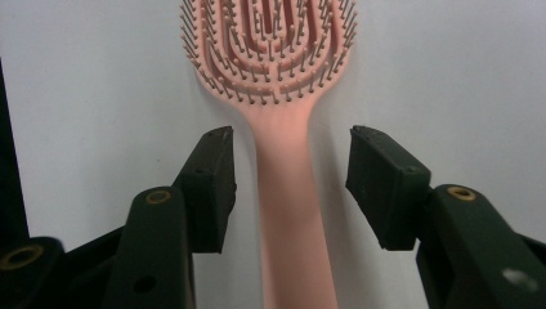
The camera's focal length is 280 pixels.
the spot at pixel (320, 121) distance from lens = 12.8 cm.
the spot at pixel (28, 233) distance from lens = 13.3 cm.
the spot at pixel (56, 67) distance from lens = 13.9 cm.
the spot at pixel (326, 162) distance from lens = 12.6 cm.
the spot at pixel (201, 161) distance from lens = 8.0 cm.
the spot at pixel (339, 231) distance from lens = 12.3 cm.
